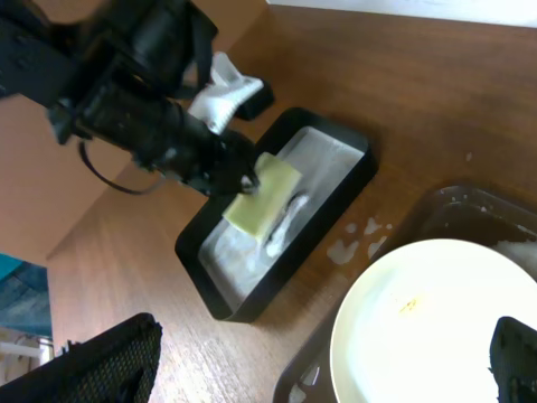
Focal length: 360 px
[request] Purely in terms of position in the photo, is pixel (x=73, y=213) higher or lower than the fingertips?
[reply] higher
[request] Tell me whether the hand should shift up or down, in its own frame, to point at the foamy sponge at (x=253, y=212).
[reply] down
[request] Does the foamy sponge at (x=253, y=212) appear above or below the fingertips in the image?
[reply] above
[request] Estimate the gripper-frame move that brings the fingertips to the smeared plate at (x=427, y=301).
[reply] right by 3.7 inches, down by 5.8 inches, forward by 7.4 inches
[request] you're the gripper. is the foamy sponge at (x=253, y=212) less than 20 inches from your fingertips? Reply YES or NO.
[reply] YES
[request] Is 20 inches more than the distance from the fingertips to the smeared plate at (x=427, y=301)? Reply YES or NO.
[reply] YES
